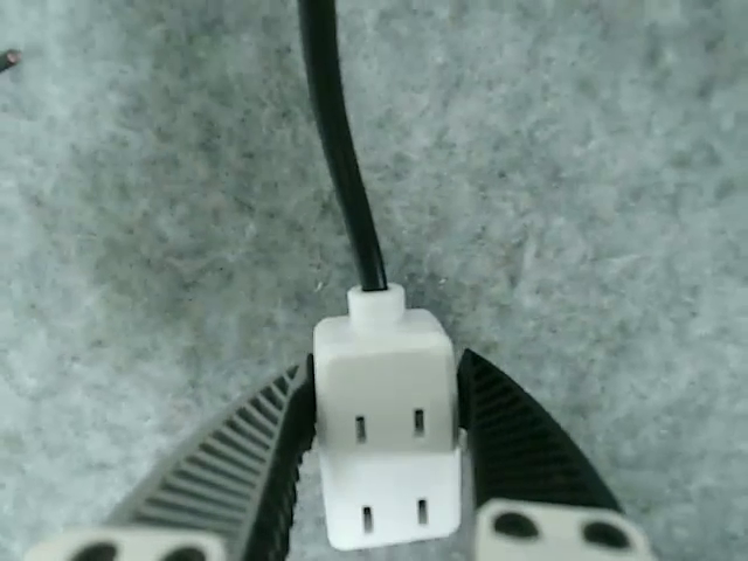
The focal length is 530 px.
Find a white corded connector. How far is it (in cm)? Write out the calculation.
Pixel: (386, 382)
Edges: (317, 419), (456, 412)
Apparent size = √((456 − 317)² + (419 − 412)²) = 139 px
Actual size ≈ 2.9 cm
Depth = focal length × actual size ÷ apparent size = 530 × 2.9 ÷ 139 = 11.1 cm
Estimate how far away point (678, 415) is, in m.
0.131
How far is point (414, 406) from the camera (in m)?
0.109
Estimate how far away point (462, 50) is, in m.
0.119
